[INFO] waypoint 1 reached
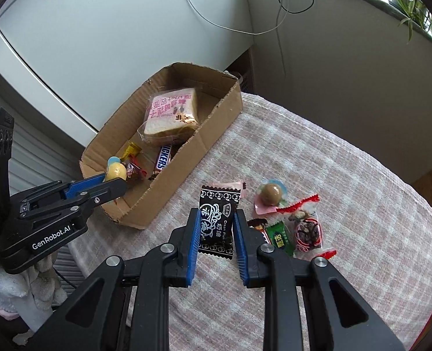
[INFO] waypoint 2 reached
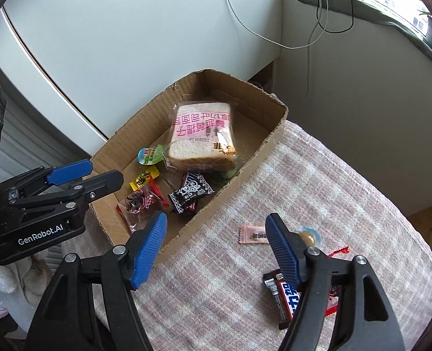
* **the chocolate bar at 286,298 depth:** 15 cm.
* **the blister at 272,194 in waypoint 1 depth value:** 20 cm.
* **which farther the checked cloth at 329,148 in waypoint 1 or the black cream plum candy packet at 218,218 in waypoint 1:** The checked cloth.
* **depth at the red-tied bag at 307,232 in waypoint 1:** 17 cm.
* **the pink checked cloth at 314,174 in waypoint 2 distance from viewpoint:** 22 cm.
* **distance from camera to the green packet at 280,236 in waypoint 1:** 19 cm.
